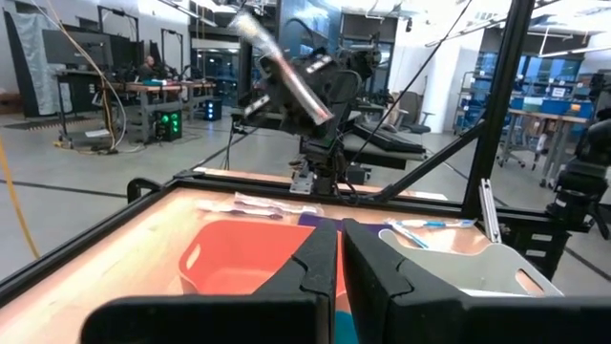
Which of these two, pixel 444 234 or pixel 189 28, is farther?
pixel 189 28

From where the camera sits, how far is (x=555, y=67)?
15.298 feet

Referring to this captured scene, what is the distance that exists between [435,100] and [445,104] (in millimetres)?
155

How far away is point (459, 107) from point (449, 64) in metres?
0.671

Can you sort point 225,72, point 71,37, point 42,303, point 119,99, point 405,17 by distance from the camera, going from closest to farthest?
point 42,303, point 71,37, point 119,99, point 405,17, point 225,72

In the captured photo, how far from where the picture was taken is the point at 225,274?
0.431 m

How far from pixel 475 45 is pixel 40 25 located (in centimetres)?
581.6

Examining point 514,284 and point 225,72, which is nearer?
point 514,284

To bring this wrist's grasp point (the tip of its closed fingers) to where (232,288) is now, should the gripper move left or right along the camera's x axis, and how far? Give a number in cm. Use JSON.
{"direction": "left", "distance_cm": 11.1}

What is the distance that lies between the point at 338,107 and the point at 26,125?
5.234 m

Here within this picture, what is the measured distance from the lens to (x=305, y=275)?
0.066m

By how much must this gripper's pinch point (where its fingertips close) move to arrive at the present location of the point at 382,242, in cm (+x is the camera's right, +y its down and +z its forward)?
(1.0, -0.1, -2.5)

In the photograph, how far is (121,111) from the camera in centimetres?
375.4

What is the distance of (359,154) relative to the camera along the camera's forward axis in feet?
3.630

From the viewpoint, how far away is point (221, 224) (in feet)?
1.407

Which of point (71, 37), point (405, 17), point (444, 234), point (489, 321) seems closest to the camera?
point (489, 321)

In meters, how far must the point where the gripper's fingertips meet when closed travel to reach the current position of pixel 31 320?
0.409

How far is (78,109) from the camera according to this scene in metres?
3.696

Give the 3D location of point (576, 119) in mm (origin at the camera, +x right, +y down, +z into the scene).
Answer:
(2932, -607, 3349)

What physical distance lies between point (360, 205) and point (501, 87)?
40.1cm

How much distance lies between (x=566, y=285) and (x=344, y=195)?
2.133 m

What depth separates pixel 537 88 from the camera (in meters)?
4.760

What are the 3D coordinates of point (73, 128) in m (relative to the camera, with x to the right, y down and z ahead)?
(-2.951, -0.590, 3.849)

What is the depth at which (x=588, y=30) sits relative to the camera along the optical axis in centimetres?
446.3

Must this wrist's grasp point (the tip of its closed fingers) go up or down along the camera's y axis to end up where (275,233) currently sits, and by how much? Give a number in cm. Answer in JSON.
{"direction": "down", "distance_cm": 6.3}

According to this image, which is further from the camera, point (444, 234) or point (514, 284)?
point (444, 234)

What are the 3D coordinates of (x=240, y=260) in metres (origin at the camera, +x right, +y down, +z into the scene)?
(-0.097, 0.121, 0.443)
